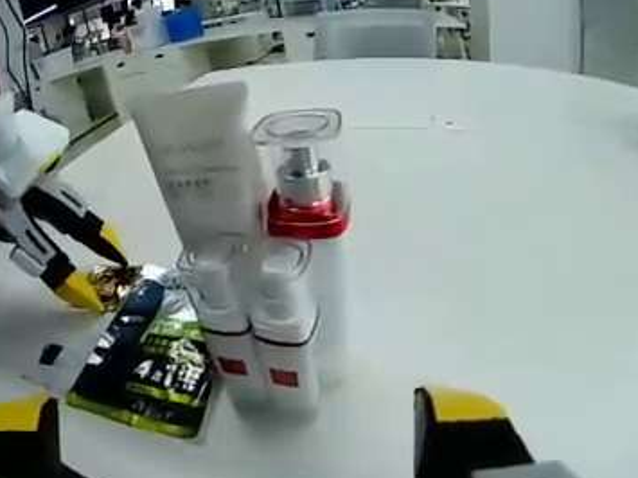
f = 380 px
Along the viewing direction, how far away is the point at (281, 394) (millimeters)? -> 197 millimeters
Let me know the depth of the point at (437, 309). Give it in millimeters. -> 279 millimeters
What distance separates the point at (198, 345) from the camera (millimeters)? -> 262 millimeters
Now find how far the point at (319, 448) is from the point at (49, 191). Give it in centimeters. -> 31.5 centimeters
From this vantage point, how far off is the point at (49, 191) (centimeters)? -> 28.5 centimeters
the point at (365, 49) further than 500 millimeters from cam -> yes
